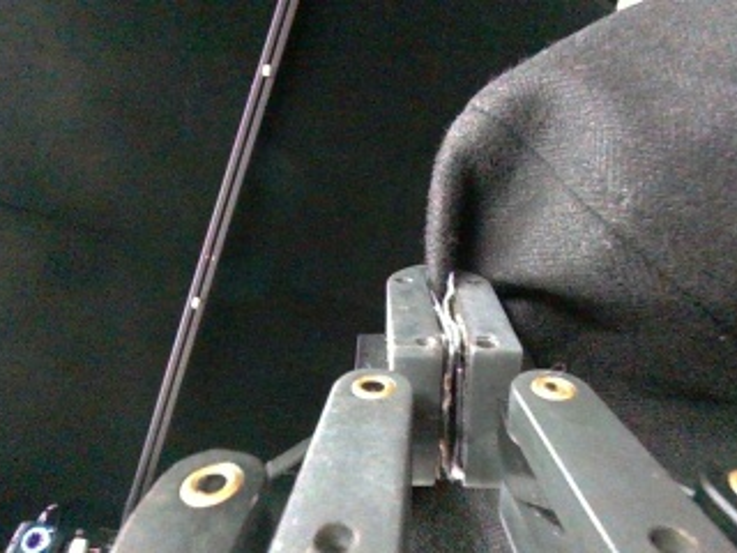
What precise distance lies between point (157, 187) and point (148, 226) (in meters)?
0.083

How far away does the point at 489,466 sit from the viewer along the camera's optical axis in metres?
0.086

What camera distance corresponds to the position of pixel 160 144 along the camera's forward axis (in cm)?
101.7

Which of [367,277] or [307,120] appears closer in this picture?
[307,120]

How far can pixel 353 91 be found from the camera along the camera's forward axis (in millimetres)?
1075

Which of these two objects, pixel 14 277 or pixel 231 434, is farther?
pixel 231 434

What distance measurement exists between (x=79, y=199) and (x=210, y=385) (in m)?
0.477

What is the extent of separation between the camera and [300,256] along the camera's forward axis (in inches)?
44.44

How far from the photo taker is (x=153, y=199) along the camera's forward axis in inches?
40.90

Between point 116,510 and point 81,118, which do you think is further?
point 116,510

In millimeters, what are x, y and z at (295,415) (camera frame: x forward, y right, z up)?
(1218, -173, -336)

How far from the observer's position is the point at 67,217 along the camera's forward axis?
1018 mm

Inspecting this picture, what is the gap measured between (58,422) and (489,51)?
4.132ft

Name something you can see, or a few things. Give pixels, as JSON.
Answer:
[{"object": "black fabric", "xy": [641, 194]}]

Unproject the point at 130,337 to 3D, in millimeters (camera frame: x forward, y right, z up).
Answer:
(1097, -511, -131)

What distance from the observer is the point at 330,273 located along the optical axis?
3.778ft

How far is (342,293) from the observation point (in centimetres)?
116.9

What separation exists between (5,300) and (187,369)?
378mm
